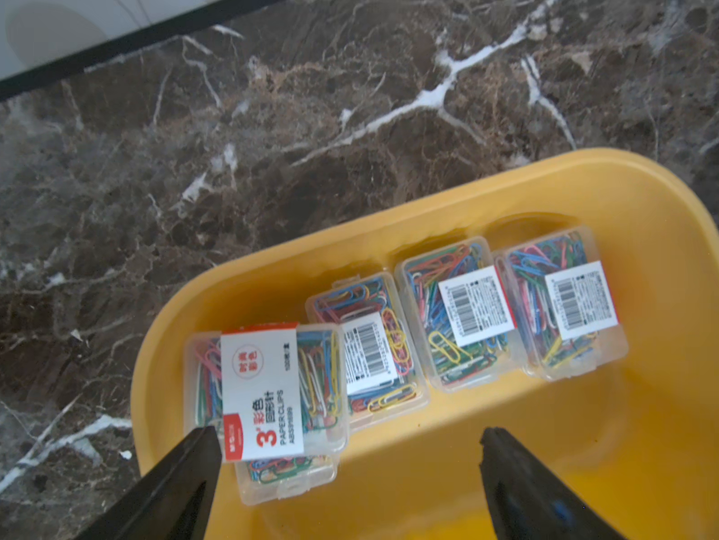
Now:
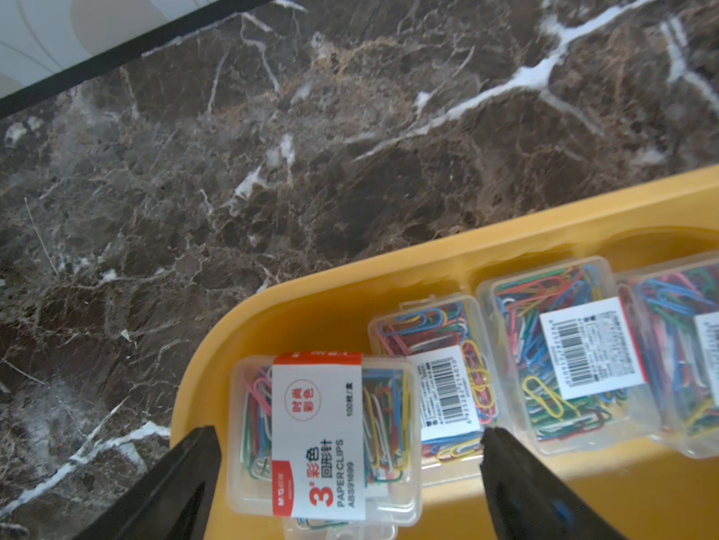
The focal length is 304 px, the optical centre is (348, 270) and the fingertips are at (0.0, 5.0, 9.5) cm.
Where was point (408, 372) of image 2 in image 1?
[336, 333]
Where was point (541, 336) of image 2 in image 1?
[440, 300]
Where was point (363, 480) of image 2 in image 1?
[301, 422]
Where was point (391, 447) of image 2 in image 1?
[325, 395]
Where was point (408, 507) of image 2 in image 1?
[340, 442]
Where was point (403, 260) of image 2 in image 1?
[324, 239]
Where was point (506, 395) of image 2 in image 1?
[417, 349]
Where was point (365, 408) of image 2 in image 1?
[301, 364]
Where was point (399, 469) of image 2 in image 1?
[334, 415]
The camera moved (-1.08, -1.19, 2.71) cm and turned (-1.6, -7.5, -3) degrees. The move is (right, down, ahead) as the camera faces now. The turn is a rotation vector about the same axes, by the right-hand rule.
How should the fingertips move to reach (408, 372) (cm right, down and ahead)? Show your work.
In image 1: (336, 333)
Lens distortion: small
Corrected for the turn = (336, 333) rotated by (1.6, 7.5, 3) degrees = (373, 325)
Disparity in y = 325 − 372 = -47 px
Pixels from centre = 325 − 270 = 55 px
Depth = (focal length × move down − pixels from centre × move ahead) ÷ disparity = (304 × (-1.19) − 55 × 2.71) ÷ (-47) = (-361.76 − 149.05) ÷ (-47) = -510.81 ÷ (-47) = 10.9 cm
Right of the camera ≈ 2.2 cm
Down from the camera ≈ 3.4 cm
Offset = (right, down, depth) − fingertips = (2.2, 3.4, 10.9) − (0.0, 5.0, 9.5) = (2.2, -1.6, 1.4) cm
If I closed now, would that point be between the fingertips? no
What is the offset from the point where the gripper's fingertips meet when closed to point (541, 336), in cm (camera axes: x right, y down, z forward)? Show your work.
In image 1: (440, 300)
Lens distortion: small
Corrected for the turn = (440, 300) rotated by (1.6, 7.5, 3) degrees = (484, 299)
Disparity in x = 484 − 541 = -57 px
Pixels from centre = 484 − 348 = 136 px
Depth = (focal length × move right − pixels from centre × move ahead) ÷ disparity = (304 × (-1.08) − 136 × 2.71) ÷ (-57) = (-328.32 − 368.56) ÷ (-57) = -696.88 ÷ (-57) = 12.2 cm
Right of the camera ≈ 7.8 cm
Down from the camera ≈ 2.5 cm
Offset = (right, down, depth) − fingertips = (7.8, 2.5, 12.2) − (0.0, 5.0, 9.5) = (7.8, -2.5, 2.7) cm
If I closed now, would that point be between the fingertips? no
